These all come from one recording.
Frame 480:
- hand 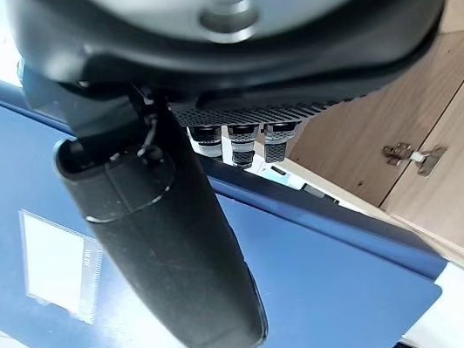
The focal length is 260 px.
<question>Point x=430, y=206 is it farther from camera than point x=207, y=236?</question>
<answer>yep</answer>
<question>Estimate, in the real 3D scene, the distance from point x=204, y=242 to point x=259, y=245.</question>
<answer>59 mm</answer>
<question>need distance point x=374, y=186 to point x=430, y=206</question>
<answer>98 mm</answer>
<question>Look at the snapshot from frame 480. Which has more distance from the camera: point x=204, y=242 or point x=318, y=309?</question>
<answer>point x=318, y=309</answer>
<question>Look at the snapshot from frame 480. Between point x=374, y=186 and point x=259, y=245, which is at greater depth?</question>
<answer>point x=374, y=186</answer>
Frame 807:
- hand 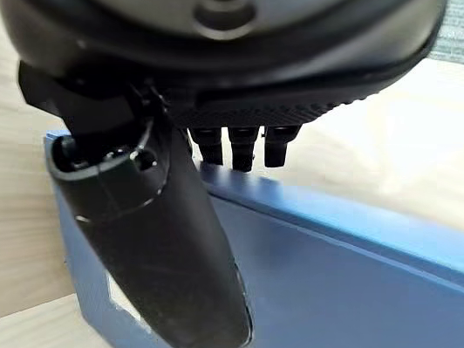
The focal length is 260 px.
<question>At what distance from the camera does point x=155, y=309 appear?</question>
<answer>70 mm</answer>
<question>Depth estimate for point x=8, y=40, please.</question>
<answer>166 mm</answer>
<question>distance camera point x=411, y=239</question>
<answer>84 mm</answer>
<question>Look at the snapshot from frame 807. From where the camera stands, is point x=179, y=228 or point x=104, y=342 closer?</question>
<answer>point x=179, y=228</answer>
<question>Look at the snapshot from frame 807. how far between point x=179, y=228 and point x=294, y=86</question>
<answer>41 mm</answer>
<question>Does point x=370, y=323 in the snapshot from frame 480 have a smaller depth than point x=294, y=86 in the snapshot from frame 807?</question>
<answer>nope</answer>
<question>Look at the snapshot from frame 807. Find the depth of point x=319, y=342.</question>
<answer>102 mm</answer>
